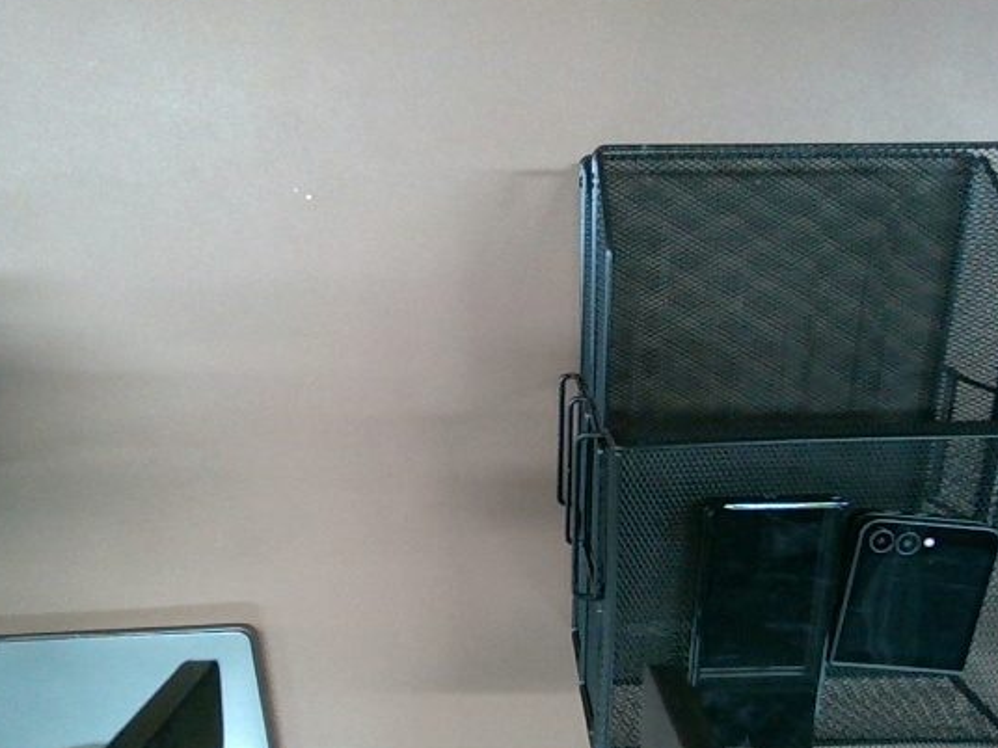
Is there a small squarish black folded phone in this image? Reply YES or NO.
YES
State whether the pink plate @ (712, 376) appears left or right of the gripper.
Not in frame
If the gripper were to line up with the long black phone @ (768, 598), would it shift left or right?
Right
